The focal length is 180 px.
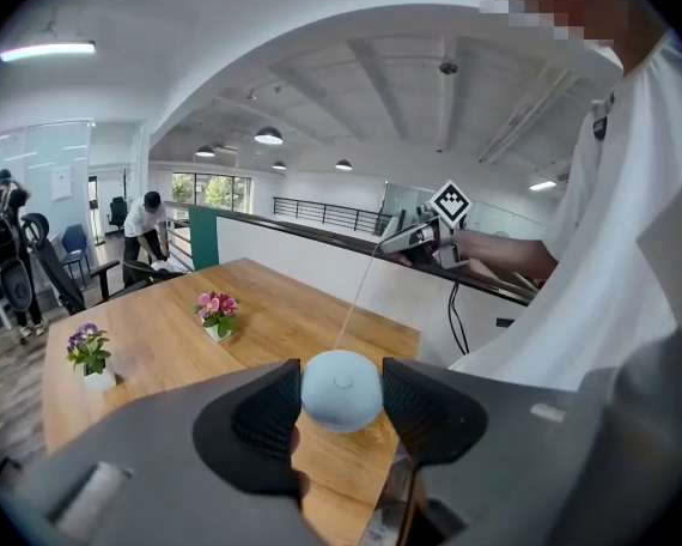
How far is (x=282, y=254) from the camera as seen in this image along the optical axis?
2.808ft

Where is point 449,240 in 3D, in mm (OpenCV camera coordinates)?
(197, -60, 298)

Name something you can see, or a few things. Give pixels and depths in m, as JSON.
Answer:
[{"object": "tape", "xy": [363, 287], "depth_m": 0.714}]

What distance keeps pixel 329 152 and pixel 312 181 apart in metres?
1.233

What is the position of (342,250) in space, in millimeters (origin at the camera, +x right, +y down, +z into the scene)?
(7, -88, 703)

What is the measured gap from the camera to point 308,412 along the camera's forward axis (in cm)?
8.3

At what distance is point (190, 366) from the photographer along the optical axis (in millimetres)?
334

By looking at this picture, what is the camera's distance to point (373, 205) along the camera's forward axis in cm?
595.8

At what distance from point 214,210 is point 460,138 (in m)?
5.654

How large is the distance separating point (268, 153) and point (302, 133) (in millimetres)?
1551

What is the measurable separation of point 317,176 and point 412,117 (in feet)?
12.589

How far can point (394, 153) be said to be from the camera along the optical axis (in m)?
5.087

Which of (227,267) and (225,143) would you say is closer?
(227,267)

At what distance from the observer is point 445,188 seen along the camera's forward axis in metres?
0.282

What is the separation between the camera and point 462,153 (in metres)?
4.205

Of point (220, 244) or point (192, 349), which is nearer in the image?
point (192, 349)

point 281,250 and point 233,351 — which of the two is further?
point 281,250

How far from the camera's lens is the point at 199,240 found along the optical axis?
1.282 meters
